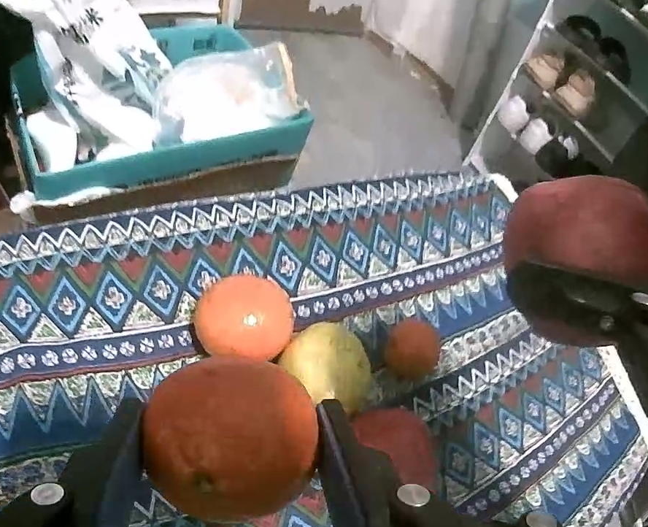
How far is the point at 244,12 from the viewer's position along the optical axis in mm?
1480

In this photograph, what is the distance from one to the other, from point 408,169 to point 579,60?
595mm

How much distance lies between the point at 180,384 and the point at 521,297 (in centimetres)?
11.1

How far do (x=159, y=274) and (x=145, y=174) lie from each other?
0.175m

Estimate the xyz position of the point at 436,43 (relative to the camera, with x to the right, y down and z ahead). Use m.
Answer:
(0.490, -0.874, 1.616)

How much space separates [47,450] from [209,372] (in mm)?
192

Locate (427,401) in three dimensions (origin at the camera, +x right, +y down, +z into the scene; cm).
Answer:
(9.0, 11.2, 35.5)

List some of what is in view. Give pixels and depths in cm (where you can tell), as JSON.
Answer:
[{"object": "small tangerine", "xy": [411, 349], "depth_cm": 33.9}, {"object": "patterned tablecloth", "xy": [10, 355], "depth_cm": 23.6}, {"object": "yellow-green pear", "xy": [328, 363], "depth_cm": 27.9}, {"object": "shoe rack", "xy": [603, 56]}, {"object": "red apple", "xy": [393, 444]}, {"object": "teal crate", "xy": [172, 159], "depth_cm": 45.8}]

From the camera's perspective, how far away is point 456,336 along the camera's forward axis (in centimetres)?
40.8

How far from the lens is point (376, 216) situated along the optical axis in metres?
0.441

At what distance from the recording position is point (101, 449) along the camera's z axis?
81mm

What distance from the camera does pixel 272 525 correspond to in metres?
0.253

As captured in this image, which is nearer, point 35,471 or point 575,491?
point 35,471

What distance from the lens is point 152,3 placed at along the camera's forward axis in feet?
1.905

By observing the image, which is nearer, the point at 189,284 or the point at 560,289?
the point at 560,289

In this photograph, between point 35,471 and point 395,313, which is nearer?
point 35,471

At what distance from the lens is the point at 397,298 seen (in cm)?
40.9

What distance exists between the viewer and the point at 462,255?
1.542 ft
